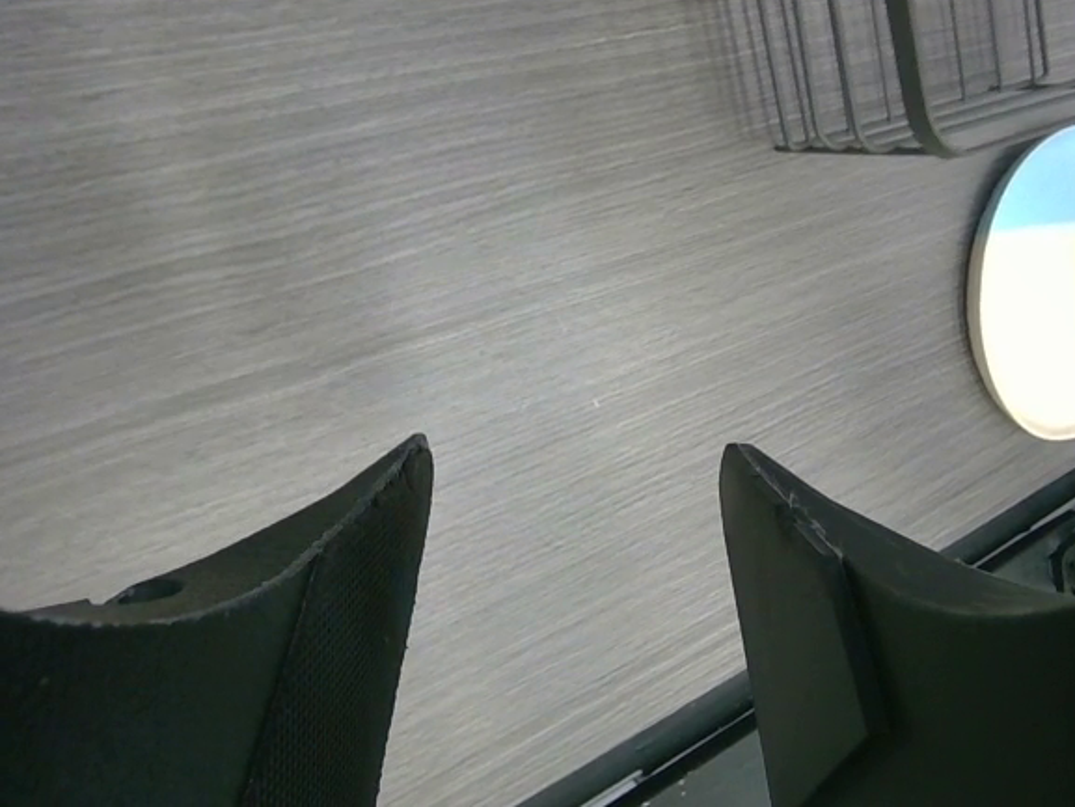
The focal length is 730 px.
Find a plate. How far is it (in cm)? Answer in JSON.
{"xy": [1070, 256], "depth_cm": 48.4}
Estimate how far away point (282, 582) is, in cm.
7.8
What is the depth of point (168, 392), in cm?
25.9
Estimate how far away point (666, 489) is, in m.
0.362
